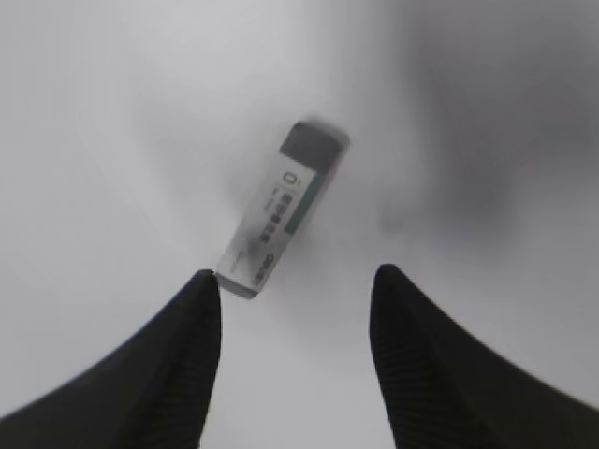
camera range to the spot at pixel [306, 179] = 13.4 centimetres
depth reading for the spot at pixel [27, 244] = 15.8 centimetres
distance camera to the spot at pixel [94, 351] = 17.5 centimetres
